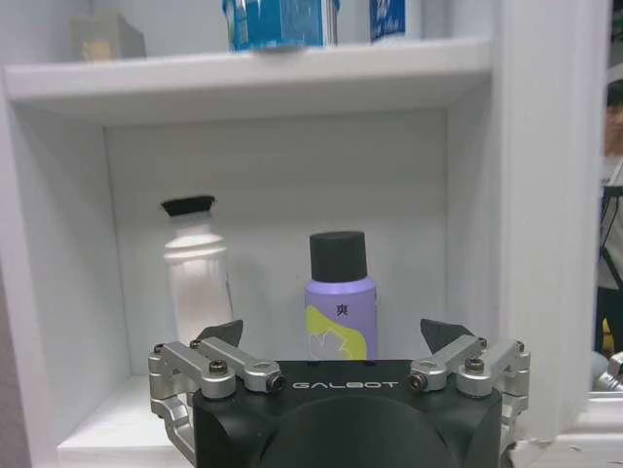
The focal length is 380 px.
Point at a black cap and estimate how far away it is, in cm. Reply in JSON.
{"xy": [178, 207], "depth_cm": 23.9}
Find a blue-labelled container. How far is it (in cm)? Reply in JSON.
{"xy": [258, 23], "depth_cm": 20.1}
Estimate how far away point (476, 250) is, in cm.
21.8
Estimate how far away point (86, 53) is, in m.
0.240
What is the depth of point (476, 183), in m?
0.215
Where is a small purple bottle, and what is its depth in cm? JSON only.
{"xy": [341, 292], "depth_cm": 21.8}
